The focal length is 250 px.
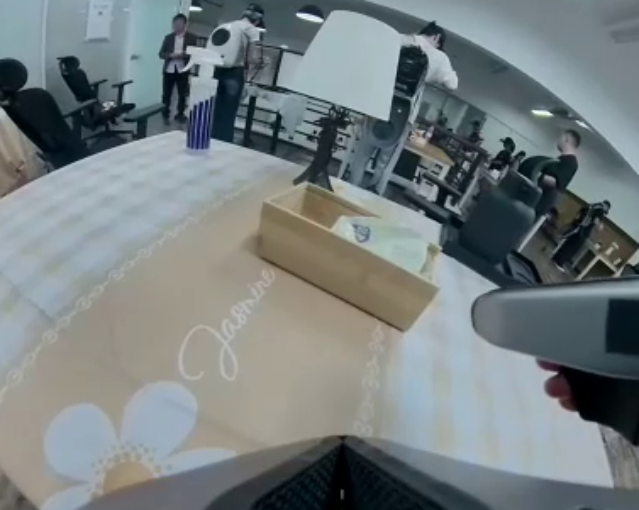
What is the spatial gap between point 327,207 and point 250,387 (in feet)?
0.93

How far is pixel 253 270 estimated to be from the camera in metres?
0.33

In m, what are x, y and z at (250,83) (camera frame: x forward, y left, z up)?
(2.778, 0.799, 1.978)

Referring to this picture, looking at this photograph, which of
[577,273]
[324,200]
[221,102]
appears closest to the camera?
[324,200]

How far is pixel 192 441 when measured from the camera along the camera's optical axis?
15.3 centimetres

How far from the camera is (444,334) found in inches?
12.90

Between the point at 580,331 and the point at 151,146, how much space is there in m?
0.84

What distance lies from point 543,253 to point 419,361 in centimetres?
571.8

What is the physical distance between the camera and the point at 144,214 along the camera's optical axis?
1.231ft

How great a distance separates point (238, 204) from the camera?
0.47m

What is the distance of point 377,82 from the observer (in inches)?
18.02

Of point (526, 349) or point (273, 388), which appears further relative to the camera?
point (273, 388)

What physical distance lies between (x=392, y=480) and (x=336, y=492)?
0.119 ft

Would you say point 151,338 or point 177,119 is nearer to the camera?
point 151,338

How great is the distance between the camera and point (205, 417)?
0.17 metres

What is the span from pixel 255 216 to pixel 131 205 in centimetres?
20.9

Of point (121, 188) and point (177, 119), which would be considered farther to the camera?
point (177, 119)

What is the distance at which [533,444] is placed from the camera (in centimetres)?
20.1

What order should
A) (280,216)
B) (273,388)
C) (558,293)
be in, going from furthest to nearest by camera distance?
(280,216), (273,388), (558,293)

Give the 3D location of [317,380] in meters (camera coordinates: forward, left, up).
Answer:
(0.226, 0.003, -0.120)

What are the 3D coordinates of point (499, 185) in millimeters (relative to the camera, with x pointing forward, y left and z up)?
(526, -410, 181)

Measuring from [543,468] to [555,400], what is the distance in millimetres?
145

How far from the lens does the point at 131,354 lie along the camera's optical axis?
19.6 cm
